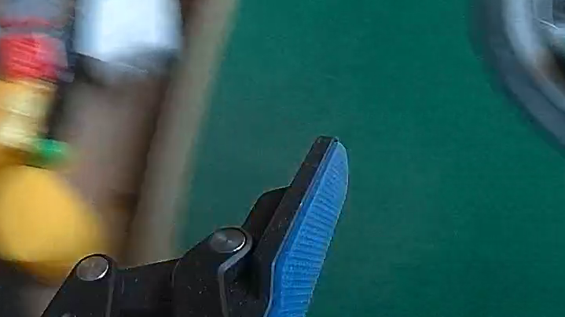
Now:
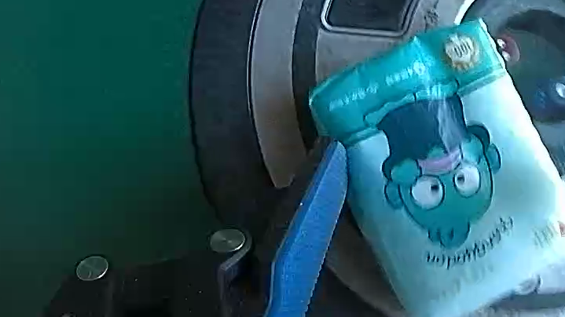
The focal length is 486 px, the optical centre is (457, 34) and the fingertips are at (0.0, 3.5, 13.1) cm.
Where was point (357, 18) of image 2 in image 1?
[557, 18]
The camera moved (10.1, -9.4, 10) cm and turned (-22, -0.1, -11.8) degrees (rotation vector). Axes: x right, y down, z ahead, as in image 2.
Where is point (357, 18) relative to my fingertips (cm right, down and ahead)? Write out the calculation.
Same point in image 1: (557, 18)
Lens distortion: small
Without the rotation = (557, 18) rotated by (22, 0.1, 11.8) degrees = (588, -156)
Parallax in x = 588 - 357 = 231 px
Pixels from centre = 588 - 457 = 131 px
Depth = (focal length * move right - pixels from centre * move ahead) / parallax = (486 * 10.1 - 131 * 10) / 231 = (4908.6 - 1310) / 231 = 3598.6 / 231 = 15.6 cm
Right of the camera = (x - centre x) * depth / focal length = (357 - 457) * 15.6 / 486 = -3.2 cm
Down from the camera = (y - centre y) * depth / focal length = (18 - 34) * 15.6 / 486 = -0.5 cm
From the fingertips = (right, down, depth) - fingertips = (-3.2, -0.5, 15.6) - (0.0, 3.5, 13.1) = (-3.2, -4.0, 2.5) cm
Between the fingers? no
